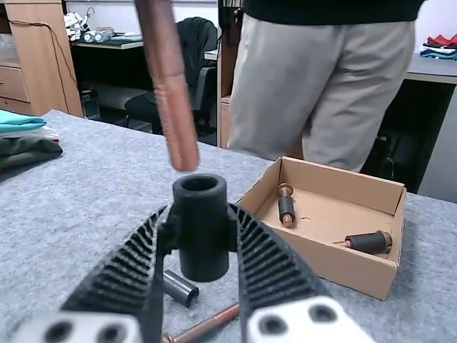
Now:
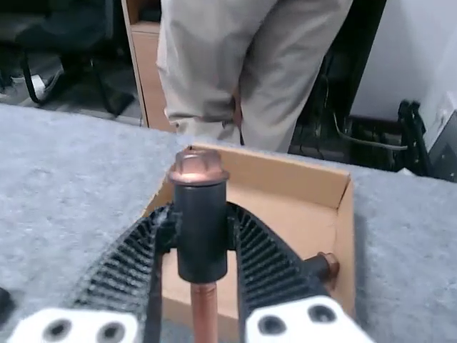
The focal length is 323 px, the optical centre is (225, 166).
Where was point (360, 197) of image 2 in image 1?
[413, 212]
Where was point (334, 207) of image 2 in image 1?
[391, 214]
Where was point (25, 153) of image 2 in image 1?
[156, 159]
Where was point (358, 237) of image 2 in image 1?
[411, 235]
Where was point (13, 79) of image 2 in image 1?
hidden
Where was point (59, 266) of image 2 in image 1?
hidden
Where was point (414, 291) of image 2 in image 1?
[455, 271]
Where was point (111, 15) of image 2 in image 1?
[201, 92]
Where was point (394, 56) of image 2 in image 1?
out of view
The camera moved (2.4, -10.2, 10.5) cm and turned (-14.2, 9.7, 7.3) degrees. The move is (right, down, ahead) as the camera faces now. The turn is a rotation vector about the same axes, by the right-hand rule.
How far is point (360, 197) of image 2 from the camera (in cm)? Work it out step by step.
Match in image 1: (413, 212)
Lens distortion: small
Without the rotation = (413, 212) rotated by (14.2, -9.7, -7.3) degrees = (345, 112)
Shift in y = 112 - 197 = -85 px
Pixels from centre = 112 - 166 = -54 px
Depth = (focal length * move down - pixels from centre * move ahead) / shift = (323 * (-10.2) - (-54) * 10.5) / (-85) = (-3294.6 - (-567)) / (-85) = -2727.6 / (-85) = 32.1 cm
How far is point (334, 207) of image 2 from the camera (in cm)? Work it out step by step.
Match in image 1: (391, 214)
Lens distortion: small
Without the rotation = (391, 214) rotated by (14.2, -9.7, -7.3) degrees = (326, 116)
Shift in y = 116 - 207 = -91 px
Pixels from centre = 116 - 166 = -50 px
Depth = (focal length * move down - pixels from centre * move ahead) / shift = (323 * (-10.2) - (-50) * 10.5) / (-91) = (-3294.6 - (-525)) / (-91) = -2769.6 / (-91) = 30.4 cm
